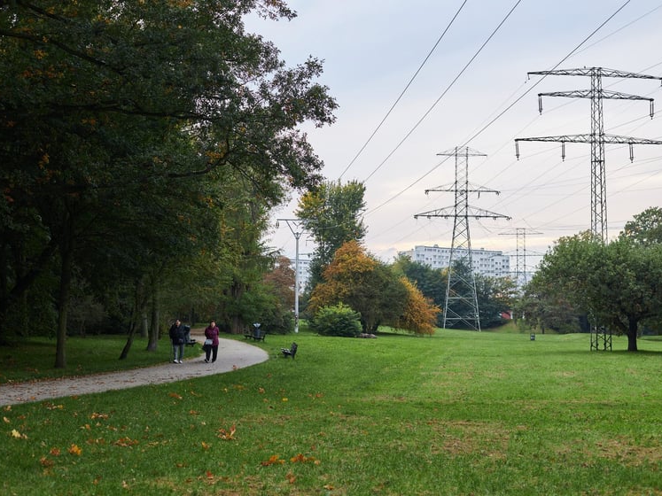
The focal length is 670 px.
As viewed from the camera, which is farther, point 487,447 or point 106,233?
point 106,233

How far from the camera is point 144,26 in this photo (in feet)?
50.4

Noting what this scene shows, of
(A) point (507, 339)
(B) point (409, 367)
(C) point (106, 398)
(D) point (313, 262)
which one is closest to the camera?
(C) point (106, 398)

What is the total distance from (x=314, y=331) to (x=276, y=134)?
150ft

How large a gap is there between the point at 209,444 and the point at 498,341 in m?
53.3

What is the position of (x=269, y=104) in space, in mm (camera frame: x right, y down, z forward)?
(-1503, -3514, 16449)

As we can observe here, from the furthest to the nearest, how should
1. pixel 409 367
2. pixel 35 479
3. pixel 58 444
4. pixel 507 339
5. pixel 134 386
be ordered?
pixel 507 339
pixel 409 367
pixel 134 386
pixel 58 444
pixel 35 479

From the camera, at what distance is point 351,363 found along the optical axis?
26.4m

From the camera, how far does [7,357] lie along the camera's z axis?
23887 mm

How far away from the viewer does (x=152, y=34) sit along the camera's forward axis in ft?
46.8

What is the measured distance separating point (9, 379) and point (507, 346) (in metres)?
36.3

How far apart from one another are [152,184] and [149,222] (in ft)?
14.2

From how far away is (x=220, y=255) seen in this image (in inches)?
1104

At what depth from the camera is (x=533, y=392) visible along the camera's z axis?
56.9 feet

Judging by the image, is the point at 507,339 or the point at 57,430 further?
the point at 507,339

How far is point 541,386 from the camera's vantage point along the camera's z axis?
19054mm

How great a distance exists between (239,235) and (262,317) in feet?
25.4

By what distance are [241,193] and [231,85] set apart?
1142 inches

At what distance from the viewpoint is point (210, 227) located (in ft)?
71.7

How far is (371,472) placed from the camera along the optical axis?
7632 millimetres

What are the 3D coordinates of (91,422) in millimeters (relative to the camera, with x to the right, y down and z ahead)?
(-3755, 2732, 10472)

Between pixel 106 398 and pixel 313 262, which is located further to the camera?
pixel 313 262

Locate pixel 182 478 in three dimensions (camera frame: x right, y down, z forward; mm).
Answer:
(-1586, 2458, 7119)
